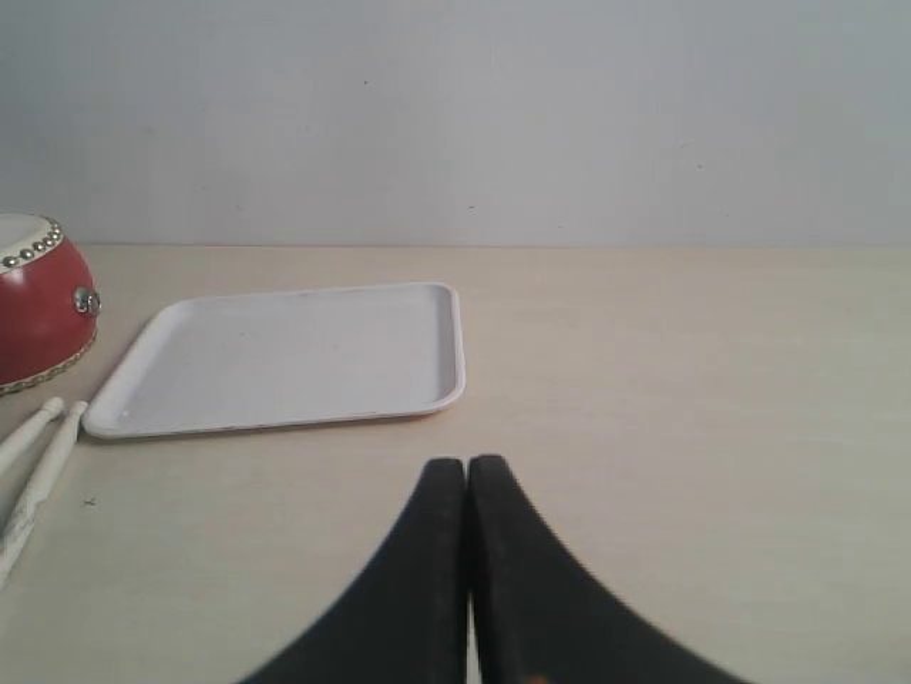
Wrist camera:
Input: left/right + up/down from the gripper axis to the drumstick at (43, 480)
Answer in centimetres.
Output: Left: 25.5 cm, down: 17.9 cm.
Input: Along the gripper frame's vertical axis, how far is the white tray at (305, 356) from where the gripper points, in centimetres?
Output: Down: 15.0 cm.
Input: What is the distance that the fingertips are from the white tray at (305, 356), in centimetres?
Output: 44.5 cm.
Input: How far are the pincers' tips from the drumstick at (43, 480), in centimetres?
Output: 42.0 cm.
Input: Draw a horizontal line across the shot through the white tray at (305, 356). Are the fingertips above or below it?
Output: Below.
